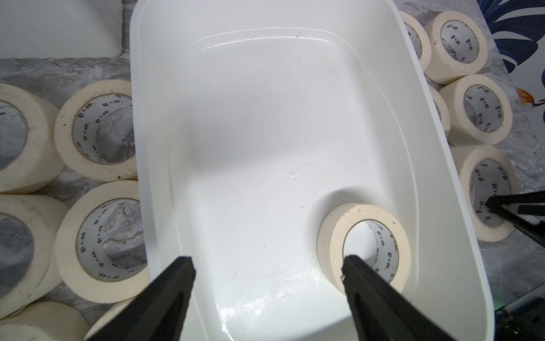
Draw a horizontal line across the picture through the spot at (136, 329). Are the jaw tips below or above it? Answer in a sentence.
The jaw tips appear above the spot at (136, 329) in the picture.
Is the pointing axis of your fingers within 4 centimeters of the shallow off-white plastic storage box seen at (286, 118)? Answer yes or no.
yes
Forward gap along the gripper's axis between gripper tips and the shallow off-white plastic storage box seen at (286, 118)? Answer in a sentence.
Only counting the approach direction, the shallow off-white plastic storage box seen at (286, 118) is forward of the fingertip plane by 22.4 centimeters.
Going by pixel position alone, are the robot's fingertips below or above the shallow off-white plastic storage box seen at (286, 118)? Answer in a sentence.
The robot's fingertips appear below the shallow off-white plastic storage box seen at (286, 118) in the camera image.
